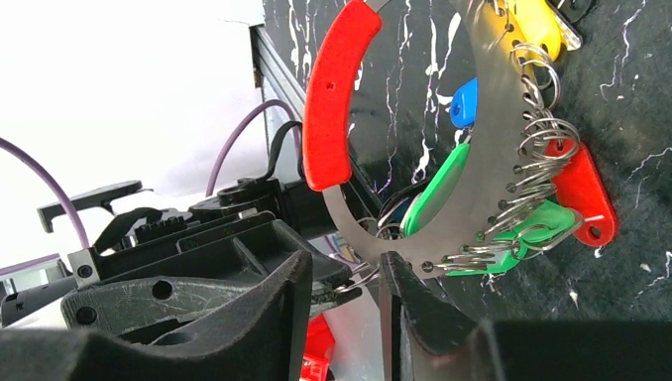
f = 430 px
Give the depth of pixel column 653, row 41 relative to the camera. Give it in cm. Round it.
about 14 cm
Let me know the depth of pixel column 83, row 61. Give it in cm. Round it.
about 55 cm
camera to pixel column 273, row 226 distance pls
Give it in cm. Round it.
about 22 cm
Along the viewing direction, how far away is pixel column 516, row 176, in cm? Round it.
about 18 cm
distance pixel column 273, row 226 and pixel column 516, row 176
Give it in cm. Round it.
about 12 cm
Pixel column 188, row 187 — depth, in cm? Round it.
about 74 cm
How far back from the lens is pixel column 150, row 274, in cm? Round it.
about 20 cm
